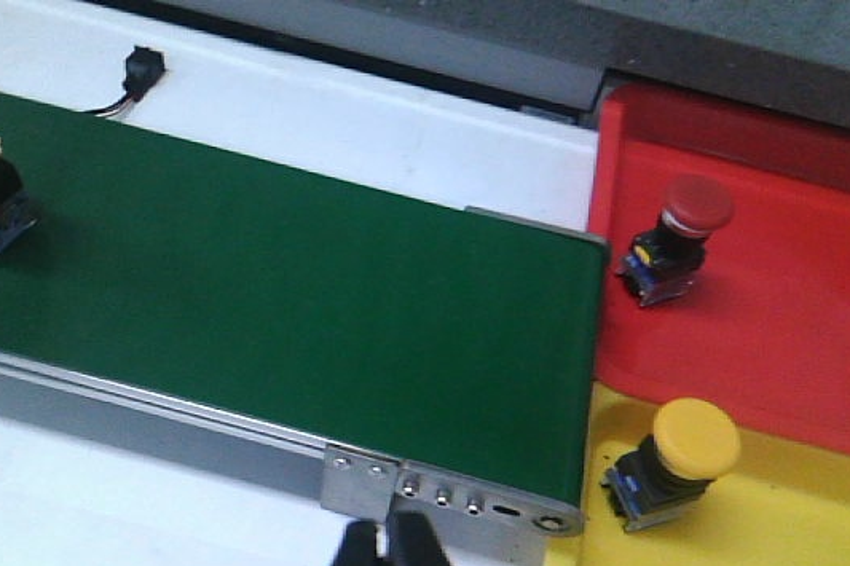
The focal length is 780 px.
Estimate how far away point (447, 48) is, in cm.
54.0
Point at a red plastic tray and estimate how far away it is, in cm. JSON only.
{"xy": [780, 335], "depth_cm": 47.1}
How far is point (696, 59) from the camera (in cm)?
48.6
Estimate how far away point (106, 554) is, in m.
0.367
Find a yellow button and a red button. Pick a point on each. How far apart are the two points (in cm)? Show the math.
Yellow button: at (696, 434), depth ≈ 34.0 cm
Red button: at (699, 203), depth ≈ 41.7 cm
Offset across the image ≈ 11.9 cm
Depth offset = 41.7 - 34.0 = 7.7 cm
Straight-line distance = √(offset across the image² + depth offset²) = √(11.9² + 7.7²) = 14.2 cm
